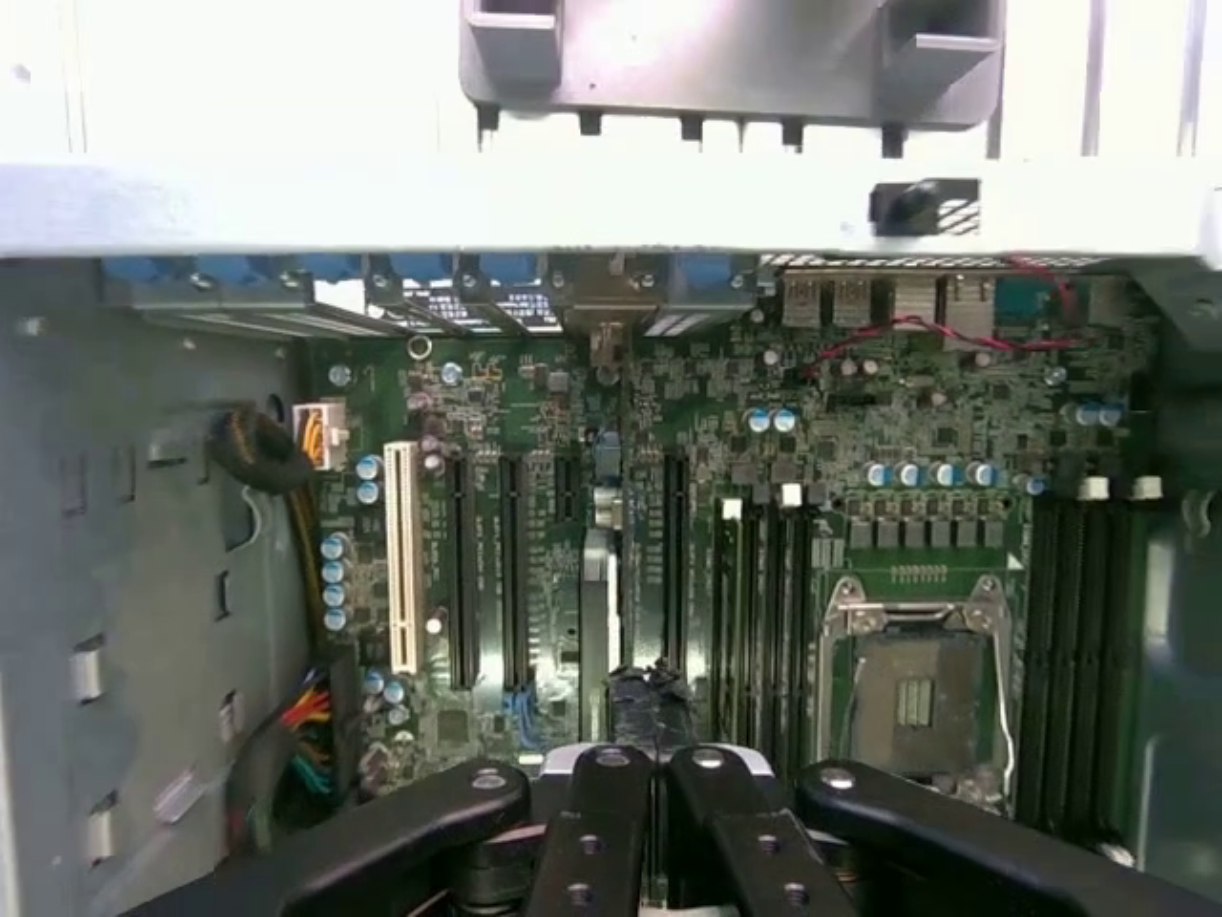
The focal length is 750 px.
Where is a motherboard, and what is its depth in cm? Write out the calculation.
Location: (774, 511)
Edges: (324, 534), (1093, 542)
Size in the image = √((1093 − 324)² + (542 − 534)²) = 769 px
Physical size ≈ 29.6 cm
Distance from the camera = focal length × physical size / size in the image = 750 × 29.6 / 769 = 28.9 cm
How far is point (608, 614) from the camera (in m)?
0.221
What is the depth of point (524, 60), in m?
0.267
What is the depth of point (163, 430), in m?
0.197
